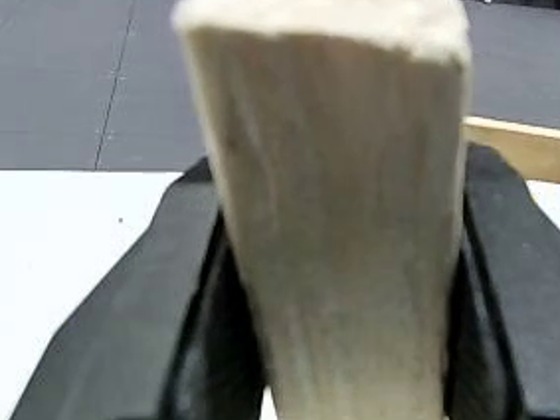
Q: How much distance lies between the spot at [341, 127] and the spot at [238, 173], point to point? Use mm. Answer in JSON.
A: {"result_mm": 12}
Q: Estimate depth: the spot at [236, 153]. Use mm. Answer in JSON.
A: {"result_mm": 63}
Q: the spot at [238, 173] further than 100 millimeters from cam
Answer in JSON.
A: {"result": false}
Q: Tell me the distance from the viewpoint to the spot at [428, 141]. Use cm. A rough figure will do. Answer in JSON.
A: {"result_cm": 6}
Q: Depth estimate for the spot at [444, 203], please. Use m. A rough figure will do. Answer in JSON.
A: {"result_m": 0.06}
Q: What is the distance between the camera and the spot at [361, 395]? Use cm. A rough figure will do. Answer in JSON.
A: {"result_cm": 8}
